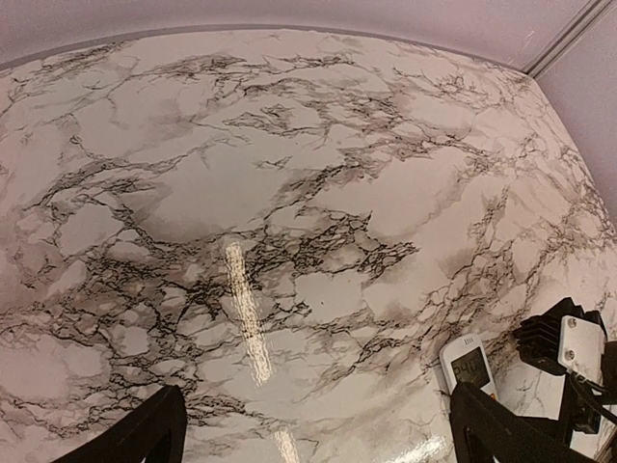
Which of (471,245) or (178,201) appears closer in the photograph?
(178,201)

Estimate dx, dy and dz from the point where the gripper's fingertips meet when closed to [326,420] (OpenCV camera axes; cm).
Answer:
(0.8, 8.4, 12.8)

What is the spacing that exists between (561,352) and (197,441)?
259 millimetres

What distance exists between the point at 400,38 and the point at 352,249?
41.6 cm

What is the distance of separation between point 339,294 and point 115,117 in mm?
267

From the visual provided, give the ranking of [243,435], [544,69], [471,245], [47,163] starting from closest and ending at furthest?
[243,435] → [47,163] → [471,245] → [544,69]

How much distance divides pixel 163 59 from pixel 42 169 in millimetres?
176

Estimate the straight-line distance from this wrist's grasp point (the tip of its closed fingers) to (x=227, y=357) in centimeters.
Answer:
14.5

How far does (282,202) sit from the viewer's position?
0.907ft

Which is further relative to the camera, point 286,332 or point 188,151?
point 188,151

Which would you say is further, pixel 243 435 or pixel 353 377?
pixel 353 377

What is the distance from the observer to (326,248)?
272 millimetres

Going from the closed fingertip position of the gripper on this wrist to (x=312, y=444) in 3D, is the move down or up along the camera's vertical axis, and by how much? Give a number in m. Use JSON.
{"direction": "down", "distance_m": 0.101}

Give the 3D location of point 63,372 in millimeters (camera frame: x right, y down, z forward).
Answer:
(-184, 98, 176)

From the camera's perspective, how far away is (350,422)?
0.23 meters

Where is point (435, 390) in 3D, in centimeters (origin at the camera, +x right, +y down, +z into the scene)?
(10.7, 13.4, 25.3)

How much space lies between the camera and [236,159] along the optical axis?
0.912ft

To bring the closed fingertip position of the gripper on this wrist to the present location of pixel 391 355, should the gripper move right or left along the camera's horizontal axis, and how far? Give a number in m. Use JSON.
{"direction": "right", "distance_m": 0.064}

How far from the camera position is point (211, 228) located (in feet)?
0.82

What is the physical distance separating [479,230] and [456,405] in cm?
29.0

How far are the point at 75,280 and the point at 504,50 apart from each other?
80.6 centimetres

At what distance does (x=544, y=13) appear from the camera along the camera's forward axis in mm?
437

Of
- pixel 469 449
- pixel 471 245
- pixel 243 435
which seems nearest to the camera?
pixel 469 449

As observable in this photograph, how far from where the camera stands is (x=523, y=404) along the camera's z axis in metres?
0.27

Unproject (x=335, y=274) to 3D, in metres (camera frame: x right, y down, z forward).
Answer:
(0.017, 0.030, 0.266)

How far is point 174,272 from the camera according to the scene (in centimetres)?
22.9

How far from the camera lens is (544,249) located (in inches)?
14.36
